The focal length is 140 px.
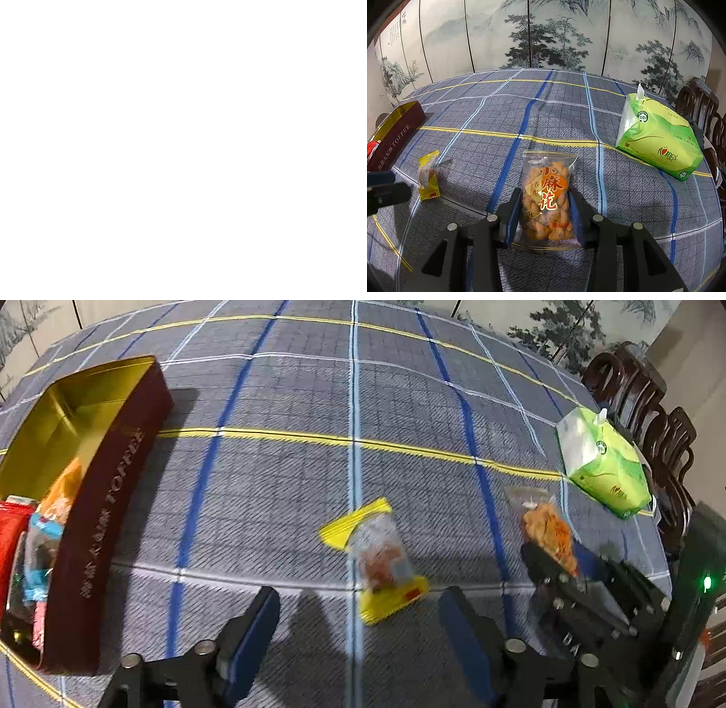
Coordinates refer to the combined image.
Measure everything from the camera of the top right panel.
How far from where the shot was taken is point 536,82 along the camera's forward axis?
12.02 inches

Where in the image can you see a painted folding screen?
[546,33]

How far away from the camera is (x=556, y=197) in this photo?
0.332 ft

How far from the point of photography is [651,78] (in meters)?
0.65

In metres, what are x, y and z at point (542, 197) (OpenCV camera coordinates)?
(-0.001, 0.032, 0.103)

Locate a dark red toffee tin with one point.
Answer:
(394, 137)

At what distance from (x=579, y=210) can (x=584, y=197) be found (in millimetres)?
42

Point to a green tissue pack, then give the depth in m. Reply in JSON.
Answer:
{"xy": [658, 139], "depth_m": 0.119}

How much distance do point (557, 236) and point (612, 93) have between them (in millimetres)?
333

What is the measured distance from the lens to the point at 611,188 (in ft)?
0.42

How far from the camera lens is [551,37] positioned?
60.8 centimetres

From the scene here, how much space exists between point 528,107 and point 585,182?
153 millimetres

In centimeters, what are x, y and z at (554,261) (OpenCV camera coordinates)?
(0.9, 8.5, 8.6)

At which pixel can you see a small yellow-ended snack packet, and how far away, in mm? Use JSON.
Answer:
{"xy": [428, 177], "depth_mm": 111}

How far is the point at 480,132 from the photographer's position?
7.33 inches

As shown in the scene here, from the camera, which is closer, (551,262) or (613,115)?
(551,262)

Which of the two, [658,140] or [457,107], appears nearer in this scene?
[658,140]

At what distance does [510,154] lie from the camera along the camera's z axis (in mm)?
158

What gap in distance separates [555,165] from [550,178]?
1.8 cm

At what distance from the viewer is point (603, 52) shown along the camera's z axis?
642 millimetres

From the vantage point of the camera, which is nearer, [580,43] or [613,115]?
[613,115]
